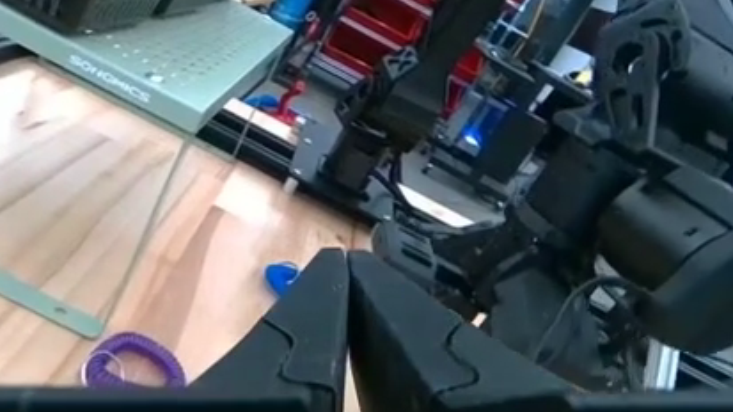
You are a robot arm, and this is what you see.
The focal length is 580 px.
Question: What's the camera depth reading for point [93, 126] in cm? Leave out the unit.
Answer: 50.5

Question: Taking 80cm as the threshold, is point [7, 158] beyond it from the camera?
Answer: No.

Question: Depth reading at point [226, 110] in cm? Leave out the unit.
Answer: 64.9

Question: Out of point [581, 132] and point [87, 41], which one is the farther away?
Answer: point [581, 132]

